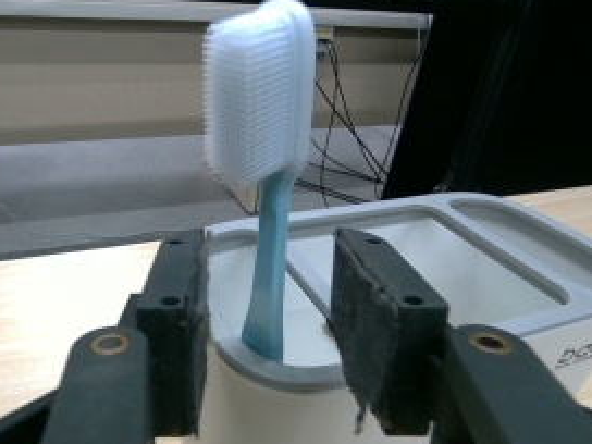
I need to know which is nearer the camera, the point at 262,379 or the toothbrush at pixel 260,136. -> The toothbrush at pixel 260,136 is closer.
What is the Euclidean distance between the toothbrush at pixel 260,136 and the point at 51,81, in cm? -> Around 141.4cm.
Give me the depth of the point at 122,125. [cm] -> I'd estimate 141.1cm.
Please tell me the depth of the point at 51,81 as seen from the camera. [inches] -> The depth is 49.5in.
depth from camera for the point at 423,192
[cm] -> It's about 154.4cm away.
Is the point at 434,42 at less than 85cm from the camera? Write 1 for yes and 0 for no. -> 0
